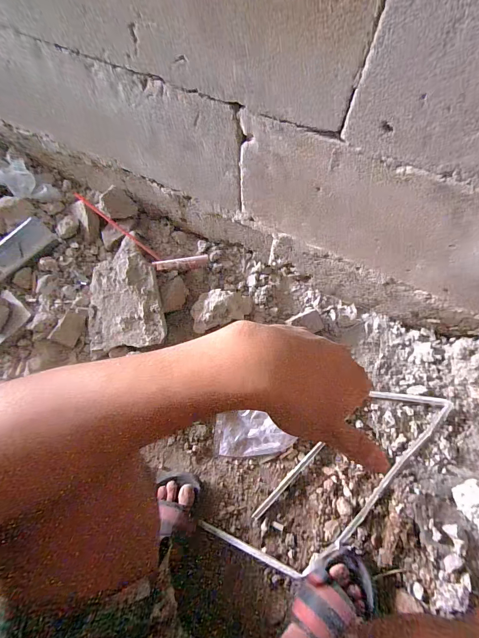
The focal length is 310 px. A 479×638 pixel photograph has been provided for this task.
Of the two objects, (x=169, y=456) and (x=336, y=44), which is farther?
(x=169, y=456)

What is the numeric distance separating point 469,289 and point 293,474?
42.7 cm

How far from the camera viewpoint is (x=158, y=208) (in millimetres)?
655

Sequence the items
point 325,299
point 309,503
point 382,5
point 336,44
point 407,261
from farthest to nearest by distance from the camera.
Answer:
point 325,299 → point 309,503 → point 407,261 → point 336,44 → point 382,5

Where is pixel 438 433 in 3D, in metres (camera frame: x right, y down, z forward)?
(0.369, 0.213, 0.571)

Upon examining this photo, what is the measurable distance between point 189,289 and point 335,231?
318 millimetres

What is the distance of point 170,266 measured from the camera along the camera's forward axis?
25.41 inches

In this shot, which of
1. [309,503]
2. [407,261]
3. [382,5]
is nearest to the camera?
[382,5]

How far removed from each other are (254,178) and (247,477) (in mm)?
520

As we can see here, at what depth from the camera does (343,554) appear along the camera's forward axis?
0.508 m

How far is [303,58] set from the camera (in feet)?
0.950

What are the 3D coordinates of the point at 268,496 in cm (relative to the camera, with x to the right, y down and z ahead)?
(5.3, 32.8, 56.8)

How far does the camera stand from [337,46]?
10.60 inches

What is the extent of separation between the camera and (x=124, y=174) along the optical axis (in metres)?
0.615

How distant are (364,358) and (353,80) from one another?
1.568ft

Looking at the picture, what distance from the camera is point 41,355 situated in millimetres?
615

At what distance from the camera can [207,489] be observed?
1.882 ft

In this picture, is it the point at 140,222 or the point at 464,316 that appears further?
the point at 140,222

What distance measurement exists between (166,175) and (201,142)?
0.131m

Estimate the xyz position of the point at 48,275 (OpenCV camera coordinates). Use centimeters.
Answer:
(-40.8, -9.2, 65.9)

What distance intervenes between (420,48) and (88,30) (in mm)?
363

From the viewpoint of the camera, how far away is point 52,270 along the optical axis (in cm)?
66.5

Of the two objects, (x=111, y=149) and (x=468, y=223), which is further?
(x=111, y=149)
